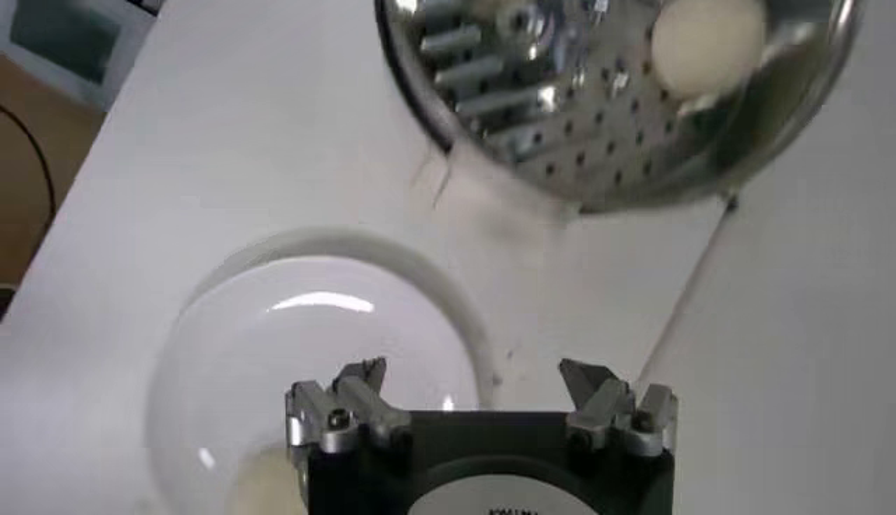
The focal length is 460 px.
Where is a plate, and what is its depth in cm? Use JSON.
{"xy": [312, 314], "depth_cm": 44.9}
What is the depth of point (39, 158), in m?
1.016
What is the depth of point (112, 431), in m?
0.437
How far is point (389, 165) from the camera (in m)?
0.455
